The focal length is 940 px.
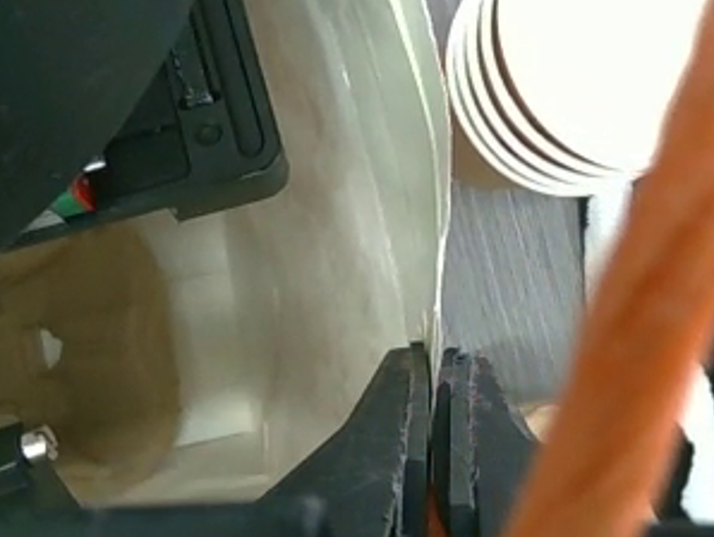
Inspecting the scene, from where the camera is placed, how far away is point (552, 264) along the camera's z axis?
1.389 feet

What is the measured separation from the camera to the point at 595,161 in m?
0.278

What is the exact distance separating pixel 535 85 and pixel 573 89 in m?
0.012

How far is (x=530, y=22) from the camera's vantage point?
0.892 feet

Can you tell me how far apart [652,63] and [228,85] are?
0.547 feet

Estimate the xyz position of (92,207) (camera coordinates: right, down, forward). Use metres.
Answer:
(-0.043, -0.010, 0.161)

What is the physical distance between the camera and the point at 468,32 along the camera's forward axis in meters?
0.301

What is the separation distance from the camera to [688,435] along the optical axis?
0.401m

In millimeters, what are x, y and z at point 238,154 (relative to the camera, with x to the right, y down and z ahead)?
(-19, -19, 159)

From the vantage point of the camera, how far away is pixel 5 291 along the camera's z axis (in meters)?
0.373

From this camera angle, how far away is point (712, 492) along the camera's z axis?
0.399m

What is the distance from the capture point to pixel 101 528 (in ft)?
0.119

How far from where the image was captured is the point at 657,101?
27.9 centimetres

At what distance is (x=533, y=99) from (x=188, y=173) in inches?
5.55

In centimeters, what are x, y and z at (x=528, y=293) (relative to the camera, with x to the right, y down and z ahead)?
(7.8, 1.1, 42.1)
